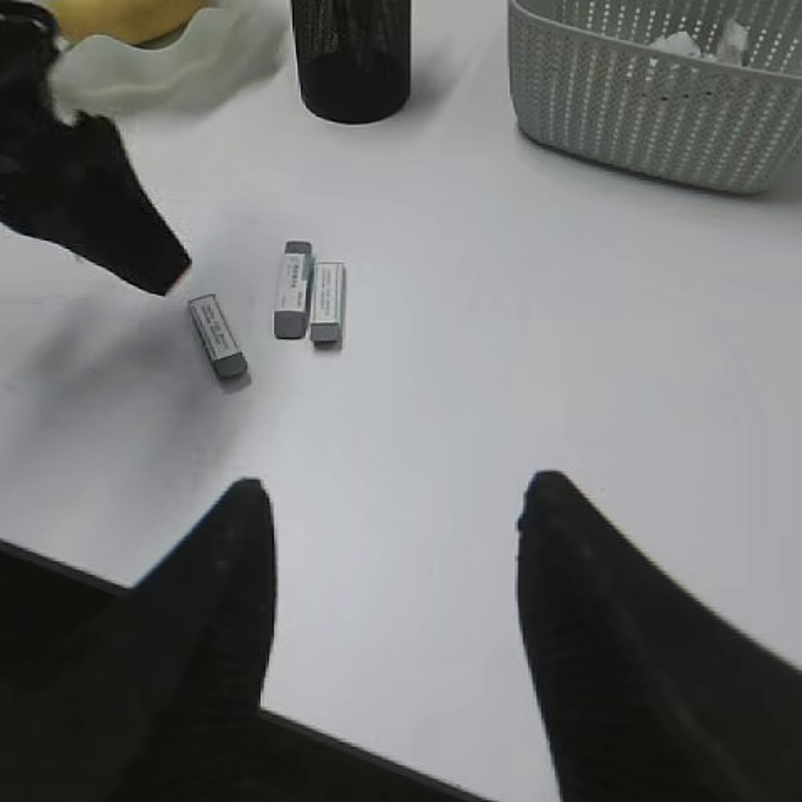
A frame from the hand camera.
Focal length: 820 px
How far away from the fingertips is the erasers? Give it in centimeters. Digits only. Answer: 31.6
